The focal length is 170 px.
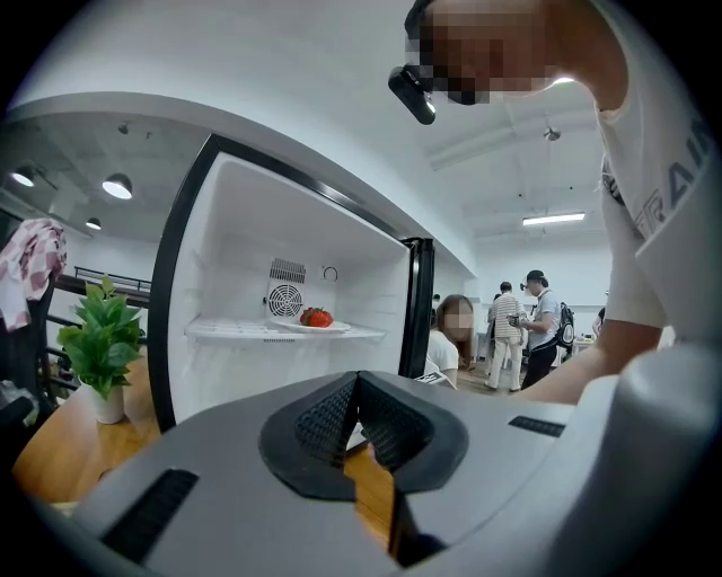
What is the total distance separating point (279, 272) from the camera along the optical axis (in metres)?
0.374

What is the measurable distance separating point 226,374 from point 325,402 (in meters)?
0.373

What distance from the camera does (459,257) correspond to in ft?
9.136

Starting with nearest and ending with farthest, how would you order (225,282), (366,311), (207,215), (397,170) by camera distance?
(207,215)
(225,282)
(366,311)
(397,170)

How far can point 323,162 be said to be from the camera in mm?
1130

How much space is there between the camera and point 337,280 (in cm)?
48.7

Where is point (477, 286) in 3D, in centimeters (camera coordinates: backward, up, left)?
(-372.2, 6.2, -298.9)

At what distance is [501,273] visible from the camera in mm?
3346

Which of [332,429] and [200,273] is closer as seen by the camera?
[332,429]

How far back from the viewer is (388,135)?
1523mm

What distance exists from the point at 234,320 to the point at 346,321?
0.902 feet

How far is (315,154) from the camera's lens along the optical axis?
1.051 meters

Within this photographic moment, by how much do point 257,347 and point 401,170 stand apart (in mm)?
2098

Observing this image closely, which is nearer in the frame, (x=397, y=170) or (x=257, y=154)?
(x=257, y=154)

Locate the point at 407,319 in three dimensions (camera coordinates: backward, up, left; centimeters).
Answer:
(-35.8, -6.6, -10.9)

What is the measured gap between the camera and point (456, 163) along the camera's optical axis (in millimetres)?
1992

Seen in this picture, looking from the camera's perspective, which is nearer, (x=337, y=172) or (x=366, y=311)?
(x=366, y=311)

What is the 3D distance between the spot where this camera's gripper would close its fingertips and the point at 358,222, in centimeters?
22.2

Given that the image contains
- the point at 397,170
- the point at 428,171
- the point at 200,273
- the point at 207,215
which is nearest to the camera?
the point at 207,215

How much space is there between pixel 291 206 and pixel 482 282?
4.681 meters

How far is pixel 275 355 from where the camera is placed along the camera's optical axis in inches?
14.69

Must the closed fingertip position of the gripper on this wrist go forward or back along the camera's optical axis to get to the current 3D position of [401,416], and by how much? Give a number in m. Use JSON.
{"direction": "back", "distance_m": 0.043}

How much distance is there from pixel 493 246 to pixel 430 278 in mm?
4636

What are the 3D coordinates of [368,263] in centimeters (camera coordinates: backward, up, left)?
(-42.9, 6.7, -2.7)

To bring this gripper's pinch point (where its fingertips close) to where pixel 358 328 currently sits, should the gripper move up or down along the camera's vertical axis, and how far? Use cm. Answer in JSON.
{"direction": "down", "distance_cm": 4.0}

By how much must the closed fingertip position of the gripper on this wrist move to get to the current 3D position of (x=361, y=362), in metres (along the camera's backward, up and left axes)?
(-0.295, -0.130, -0.002)

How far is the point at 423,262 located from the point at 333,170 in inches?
51.18
